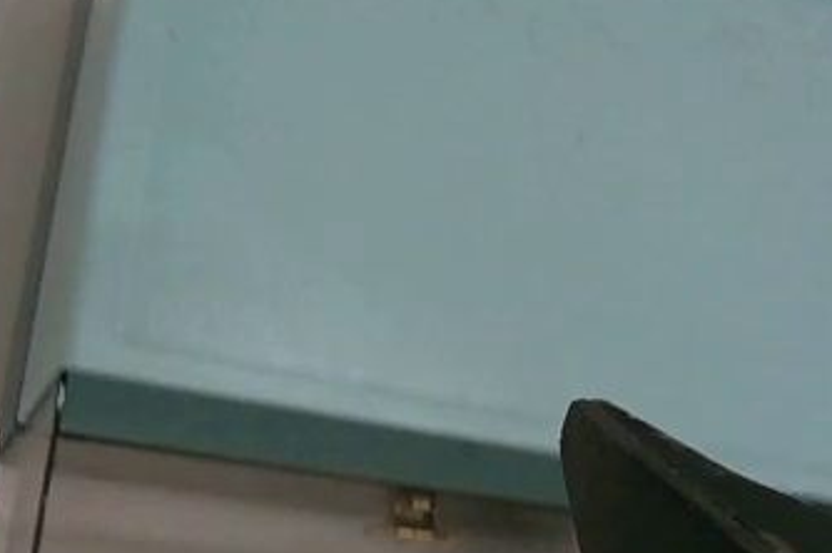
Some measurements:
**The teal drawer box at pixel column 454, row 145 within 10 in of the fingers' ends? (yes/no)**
Yes

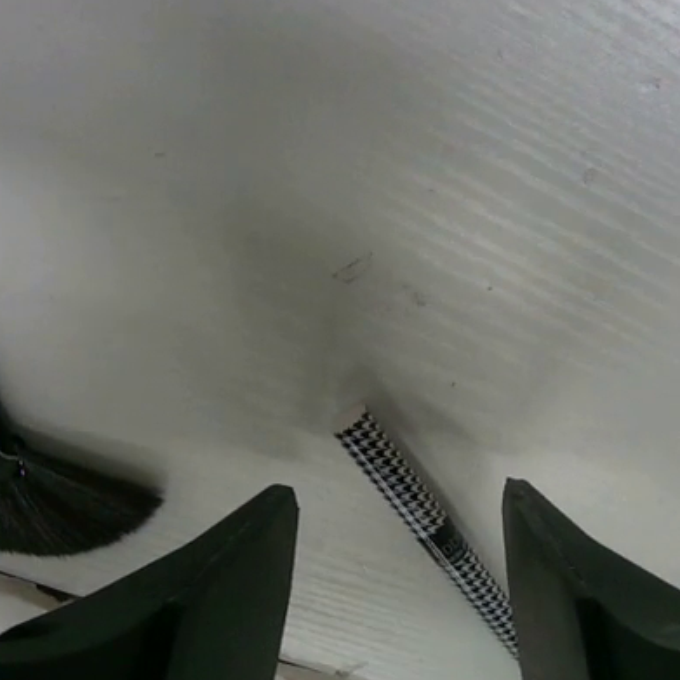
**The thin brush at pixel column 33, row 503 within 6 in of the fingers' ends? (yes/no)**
Yes

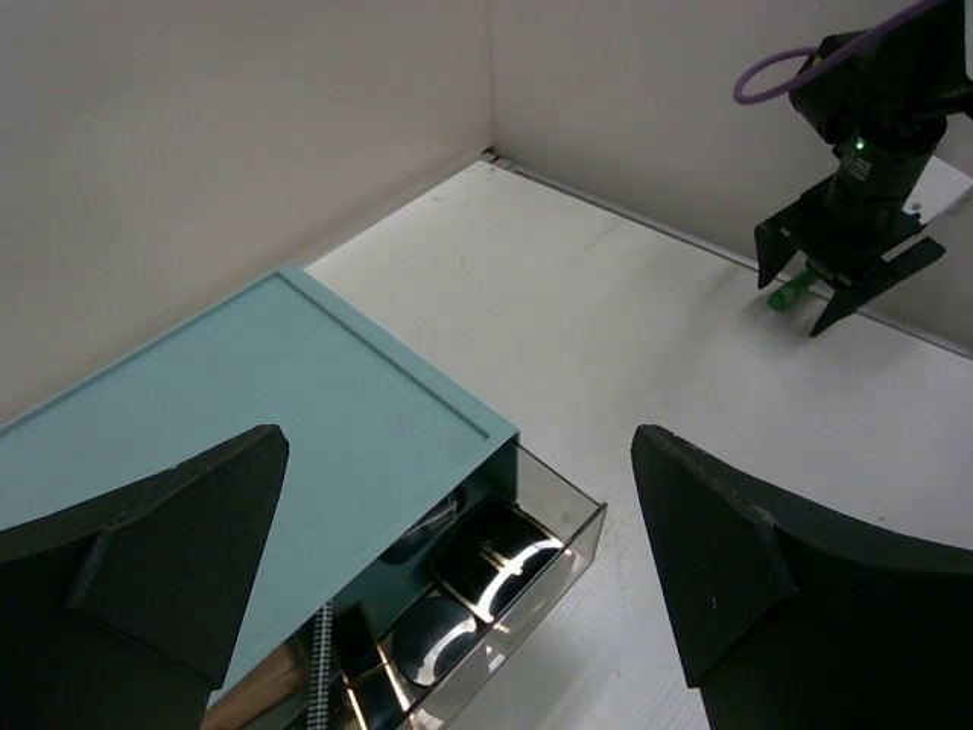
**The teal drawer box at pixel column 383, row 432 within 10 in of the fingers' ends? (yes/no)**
Yes

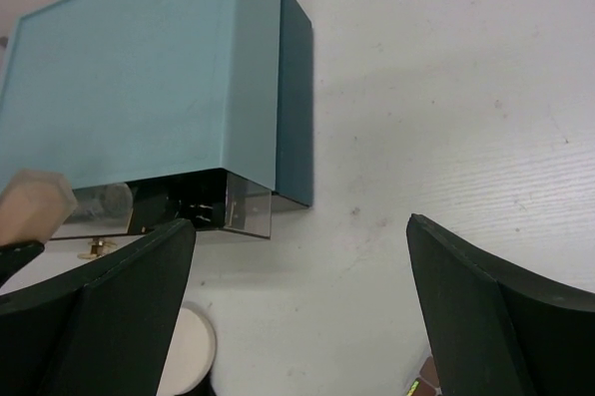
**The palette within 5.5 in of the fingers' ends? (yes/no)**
No

